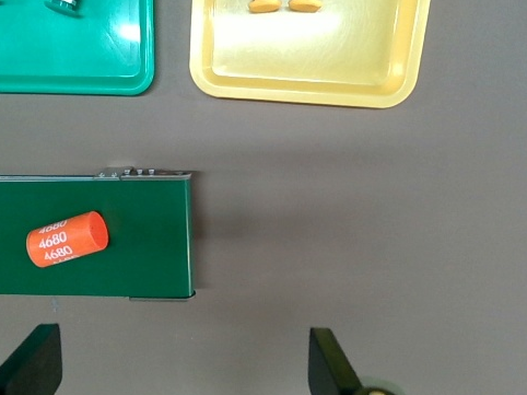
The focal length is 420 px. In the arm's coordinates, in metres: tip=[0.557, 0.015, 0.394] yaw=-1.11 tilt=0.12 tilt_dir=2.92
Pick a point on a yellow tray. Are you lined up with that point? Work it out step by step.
Yellow tray: at (351, 53)
Where the gripper would land: (228, 166)
Error right in the image ~ 0.151 m
Error up in the image ~ 0.140 m
Image right, in the arm's axes = (cos(yaw), sin(yaw)) = (cos(-1.11), sin(-1.11)) = (0.445, -0.896)
Image up, in the arm's axes = (-sin(yaw), cos(yaw)) = (0.896, 0.445)
Move = error right * image right + error up * image up = 0.151 * (0.445, -0.896) + 0.140 * (0.896, 0.445) = (0.193, -0.073) m
New position = tip + move = (0.557, 0.015) + (0.193, -0.073) = (0.750, -0.058) m
Distance to move = sqrt(0.193**2 + (-0.073)**2) = 0.206 m
Lined up (within 0.02 m)? 0.206 >= 0.02, so no
